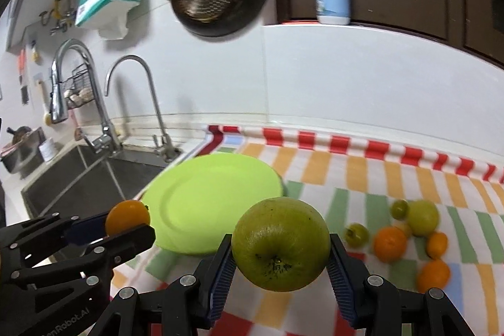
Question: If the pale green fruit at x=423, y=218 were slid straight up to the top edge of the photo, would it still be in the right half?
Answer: yes

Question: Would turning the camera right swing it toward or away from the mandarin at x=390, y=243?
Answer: toward

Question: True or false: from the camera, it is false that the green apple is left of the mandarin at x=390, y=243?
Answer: false

